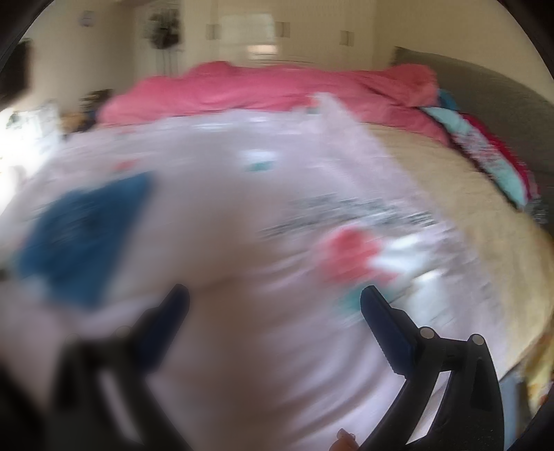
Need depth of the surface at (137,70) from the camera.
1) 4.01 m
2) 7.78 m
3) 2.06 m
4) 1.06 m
3) 2.06 m

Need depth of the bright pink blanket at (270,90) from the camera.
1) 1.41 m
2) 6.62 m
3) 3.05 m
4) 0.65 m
4) 0.65 m

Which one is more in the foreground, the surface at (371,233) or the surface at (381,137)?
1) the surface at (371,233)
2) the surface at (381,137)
1) the surface at (371,233)

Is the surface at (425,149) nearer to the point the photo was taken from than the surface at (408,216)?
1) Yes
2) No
2) No

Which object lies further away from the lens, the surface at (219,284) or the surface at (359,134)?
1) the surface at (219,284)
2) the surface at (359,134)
2) the surface at (359,134)

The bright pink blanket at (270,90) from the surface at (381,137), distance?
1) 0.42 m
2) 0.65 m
1) 0.42 m

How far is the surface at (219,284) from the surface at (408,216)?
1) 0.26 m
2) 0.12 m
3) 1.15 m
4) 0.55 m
1) 0.26 m

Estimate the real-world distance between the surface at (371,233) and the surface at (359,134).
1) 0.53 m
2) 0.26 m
2) 0.26 m

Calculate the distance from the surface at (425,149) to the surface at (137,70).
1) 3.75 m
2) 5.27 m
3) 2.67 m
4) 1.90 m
1) 3.75 m

